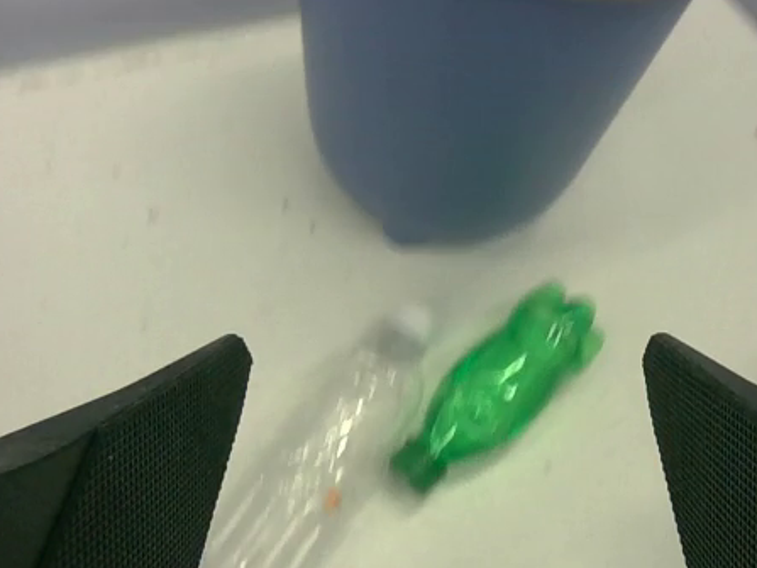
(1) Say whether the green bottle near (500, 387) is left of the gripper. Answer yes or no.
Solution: No
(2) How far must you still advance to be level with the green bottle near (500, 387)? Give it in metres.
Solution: Roughly 0.131 metres
